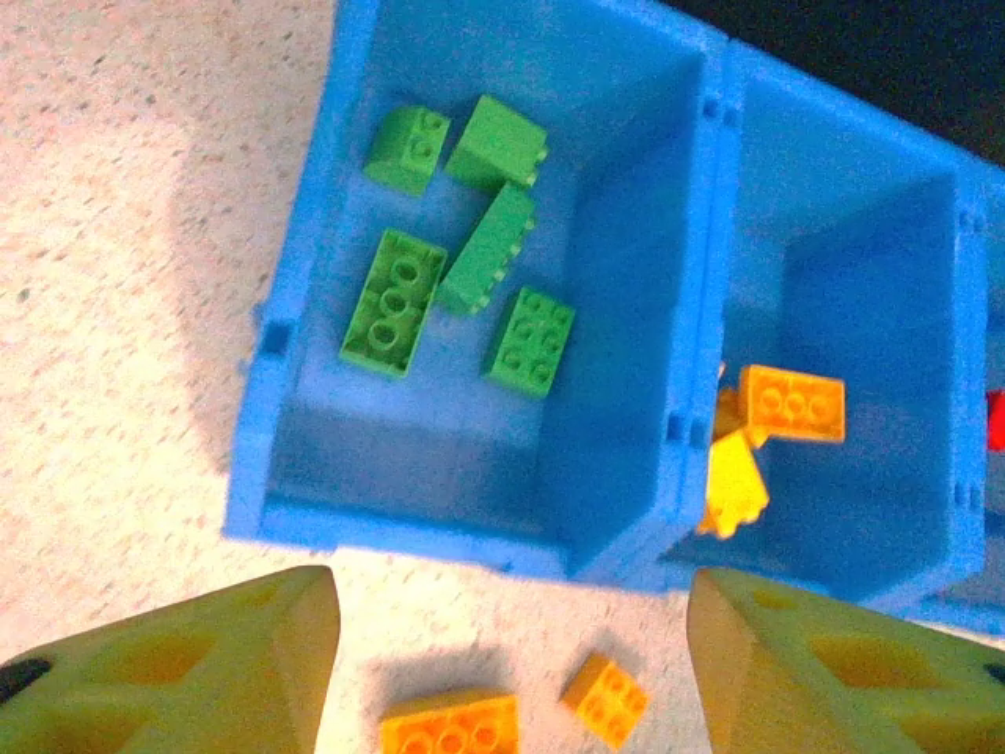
If the items were listed from top to bottom as they appear in the image, would the green lego at column 500, row 148 come after the yellow lego at column 602, row 695?
no
Sweeping a ruler's edge bottom-to-top across the picture, which object does it meet first, the green lego at column 500, row 148 or the yellow lego at column 602, row 695?
the yellow lego
Knock the green brick at column 388, row 318 into the yellow lego at column 602, row 695: which way does the yellow lego at column 602, row 695 go on camera, right or left?
right
If a gripper meant to grasp the rightmost of the green brick at column 388, row 318 or the yellow lego at column 602, row 695 in the image slipped onto the other one, which did it end up grasping?
the green brick
